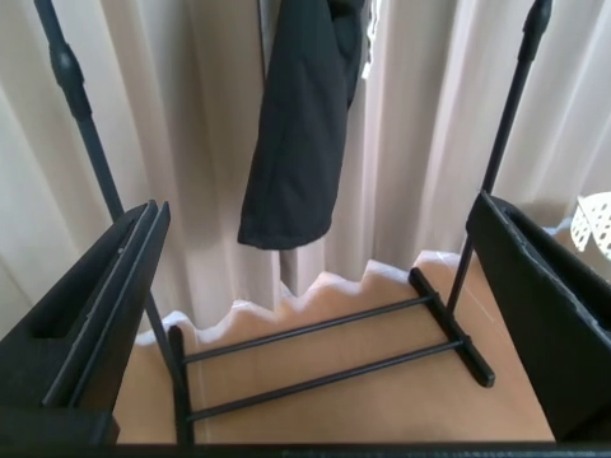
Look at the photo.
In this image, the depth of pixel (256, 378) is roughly 1.091 m.
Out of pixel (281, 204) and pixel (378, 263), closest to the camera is pixel (281, 204).
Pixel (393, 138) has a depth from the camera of 1.088 m.
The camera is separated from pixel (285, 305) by 1.281 m.
